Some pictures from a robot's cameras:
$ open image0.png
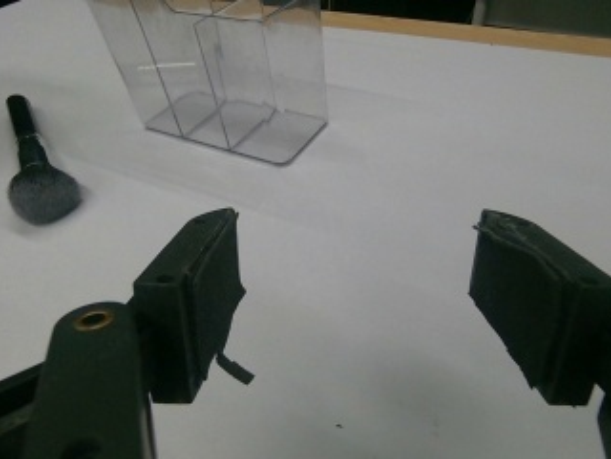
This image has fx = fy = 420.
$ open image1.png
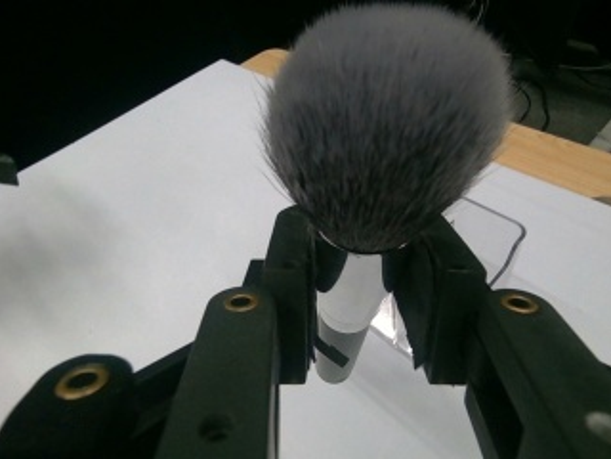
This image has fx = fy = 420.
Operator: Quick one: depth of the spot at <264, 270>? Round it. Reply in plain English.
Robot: Close to 0.08 m.
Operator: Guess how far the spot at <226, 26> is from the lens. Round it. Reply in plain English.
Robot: Its depth is about 1.19 m.
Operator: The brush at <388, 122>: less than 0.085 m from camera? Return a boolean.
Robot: true
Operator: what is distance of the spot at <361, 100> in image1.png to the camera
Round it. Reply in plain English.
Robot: 0.06 m.
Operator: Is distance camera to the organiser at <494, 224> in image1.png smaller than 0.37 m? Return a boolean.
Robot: true
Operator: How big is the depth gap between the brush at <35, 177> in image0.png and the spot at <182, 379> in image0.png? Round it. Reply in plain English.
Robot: Roughly 0.16 m farther from the camera.
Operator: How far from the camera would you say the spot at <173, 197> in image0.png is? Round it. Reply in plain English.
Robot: The camera is 0.25 m from the spot at <173, 197> in image0.png.
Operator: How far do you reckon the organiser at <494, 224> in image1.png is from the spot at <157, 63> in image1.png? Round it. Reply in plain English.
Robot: ~1.05 m
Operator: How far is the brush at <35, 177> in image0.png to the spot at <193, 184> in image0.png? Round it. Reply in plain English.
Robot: That's roughly 0.09 m.
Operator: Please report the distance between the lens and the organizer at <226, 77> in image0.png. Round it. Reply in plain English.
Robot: About 0.23 m.
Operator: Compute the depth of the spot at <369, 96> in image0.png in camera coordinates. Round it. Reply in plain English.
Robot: About 0.31 m from the camera.
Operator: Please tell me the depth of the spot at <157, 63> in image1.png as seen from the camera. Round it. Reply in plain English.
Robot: The camera is 1.06 m from the spot at <157, 63> in image1.png.
